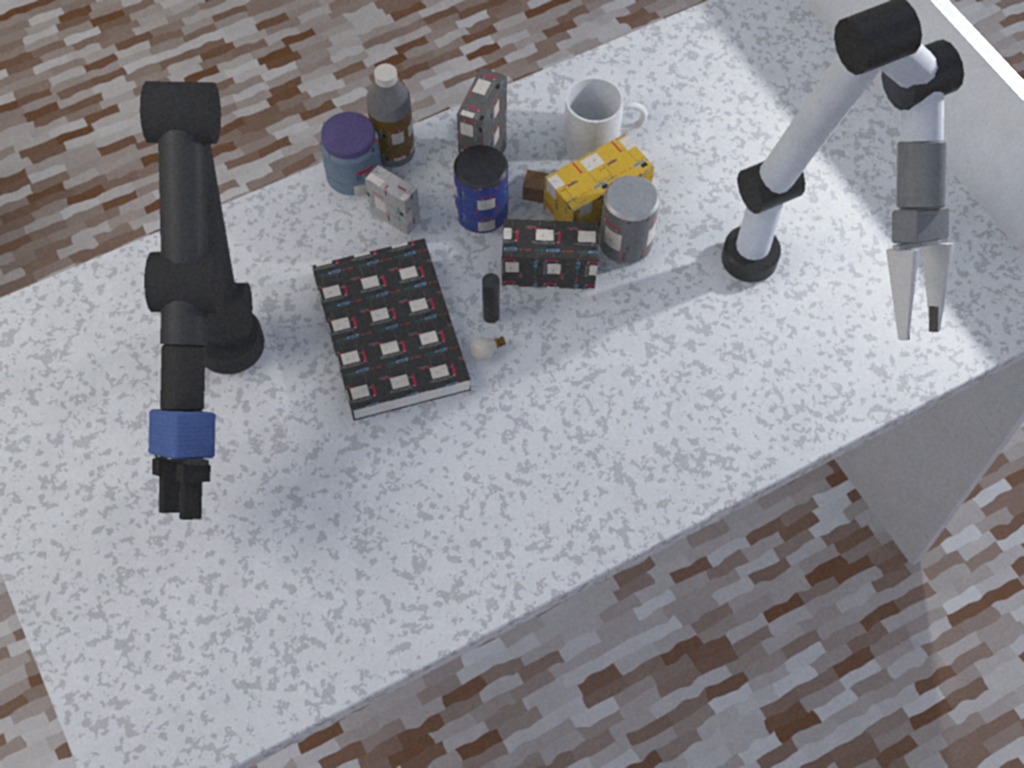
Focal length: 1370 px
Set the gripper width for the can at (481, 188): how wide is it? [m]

0.07 m

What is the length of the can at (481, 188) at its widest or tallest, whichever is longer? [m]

0.12 m

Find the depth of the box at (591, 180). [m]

1.86 m

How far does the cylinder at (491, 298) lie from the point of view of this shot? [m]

1.78 m

